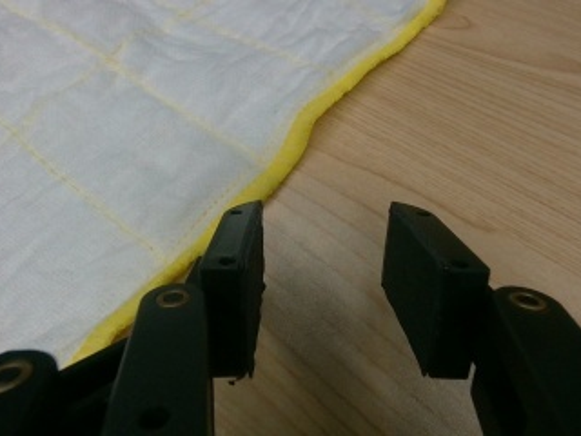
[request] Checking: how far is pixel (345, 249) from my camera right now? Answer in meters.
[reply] Approximately 0.121 meters.
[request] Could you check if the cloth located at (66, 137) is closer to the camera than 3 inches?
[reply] No.
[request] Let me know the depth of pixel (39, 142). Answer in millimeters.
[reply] Approximately 141 millimeters.
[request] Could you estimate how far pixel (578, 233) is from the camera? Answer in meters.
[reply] Approximately 0.125 meters.
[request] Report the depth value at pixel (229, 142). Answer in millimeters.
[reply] Approximately 142 millimeters.
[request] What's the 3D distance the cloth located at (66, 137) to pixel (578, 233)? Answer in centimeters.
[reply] Approximately 17.7 centimeters.
